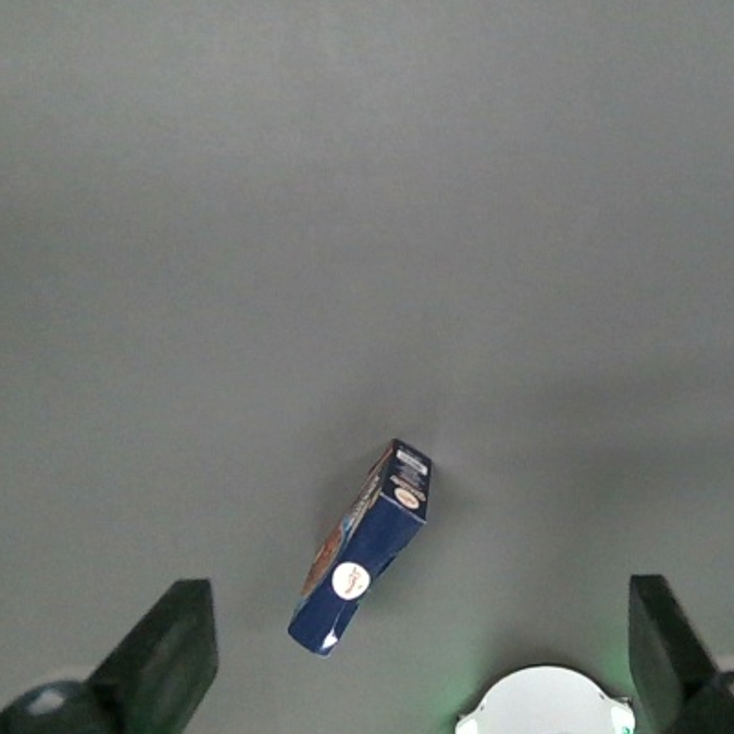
(1) You're trying to reach the box located at [364, 547]. Move left or right? Answer in JSON.
Solution: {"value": "left"}
(2) Along the gripper's pointing direction, how far is the fingertip plane from the box located at [364, 547] in centimetres? Answer in JSON.
Solution: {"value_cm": 38.1}
